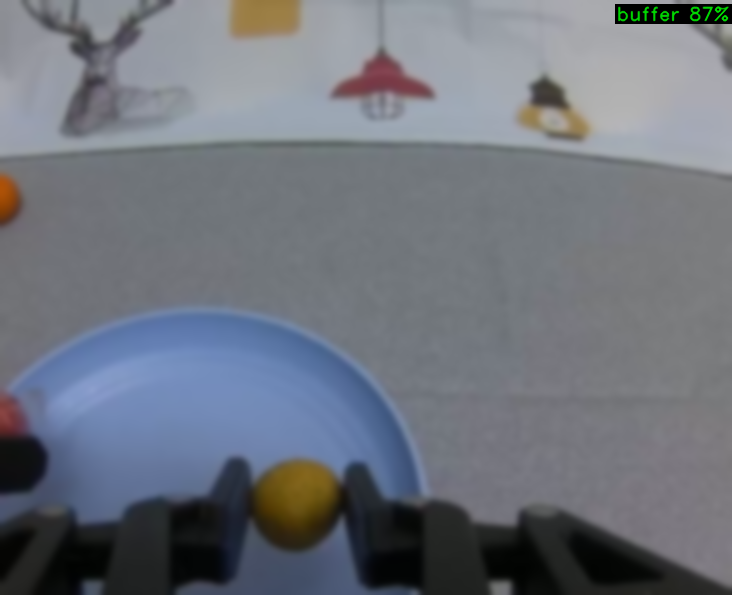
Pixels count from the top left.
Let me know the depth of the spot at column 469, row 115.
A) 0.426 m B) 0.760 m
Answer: A
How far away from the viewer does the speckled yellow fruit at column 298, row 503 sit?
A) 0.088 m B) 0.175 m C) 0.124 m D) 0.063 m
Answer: C
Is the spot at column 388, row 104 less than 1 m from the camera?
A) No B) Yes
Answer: B
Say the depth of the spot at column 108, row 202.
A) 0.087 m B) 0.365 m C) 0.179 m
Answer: B
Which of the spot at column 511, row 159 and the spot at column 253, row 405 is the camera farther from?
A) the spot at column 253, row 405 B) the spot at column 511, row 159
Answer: B
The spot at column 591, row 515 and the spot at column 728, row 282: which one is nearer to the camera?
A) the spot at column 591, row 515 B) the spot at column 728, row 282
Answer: A
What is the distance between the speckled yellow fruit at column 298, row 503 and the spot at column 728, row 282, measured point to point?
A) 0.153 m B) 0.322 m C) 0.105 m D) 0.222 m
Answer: B
